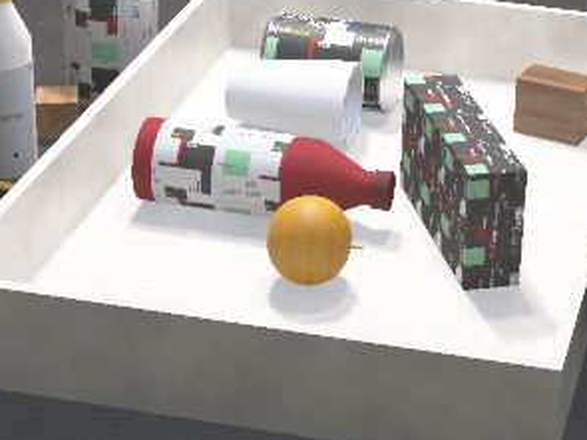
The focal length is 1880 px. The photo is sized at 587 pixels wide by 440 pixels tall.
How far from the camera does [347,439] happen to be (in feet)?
3.840

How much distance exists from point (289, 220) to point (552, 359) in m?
0.263

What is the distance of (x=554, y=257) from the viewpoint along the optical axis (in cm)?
138.4

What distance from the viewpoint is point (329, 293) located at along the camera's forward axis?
1.333 metres

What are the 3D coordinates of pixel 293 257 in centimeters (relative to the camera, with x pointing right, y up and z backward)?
(0.0, -2.6, -130.9)

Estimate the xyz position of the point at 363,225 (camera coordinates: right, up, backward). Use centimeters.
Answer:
(5.3, -0.5, -142.6)

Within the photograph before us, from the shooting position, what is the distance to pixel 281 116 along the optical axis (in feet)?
5.021

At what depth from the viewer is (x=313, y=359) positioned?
115.1 cm

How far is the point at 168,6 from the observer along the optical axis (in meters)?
1.833

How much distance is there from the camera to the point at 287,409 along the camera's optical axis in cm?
117.2

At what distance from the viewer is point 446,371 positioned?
112.9 cm
